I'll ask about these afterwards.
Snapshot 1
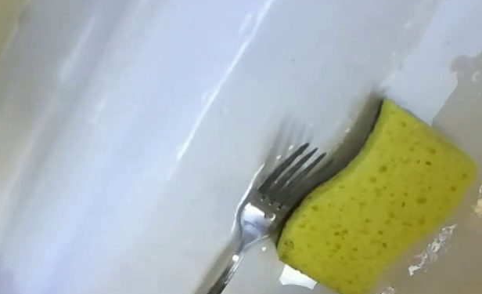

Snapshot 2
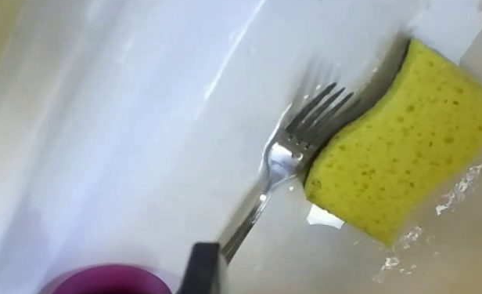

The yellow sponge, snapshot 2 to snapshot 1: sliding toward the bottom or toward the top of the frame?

Toward the bottom.

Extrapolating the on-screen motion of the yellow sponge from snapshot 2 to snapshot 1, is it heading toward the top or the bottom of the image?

The bottom.

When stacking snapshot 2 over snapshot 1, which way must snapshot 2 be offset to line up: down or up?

Down.

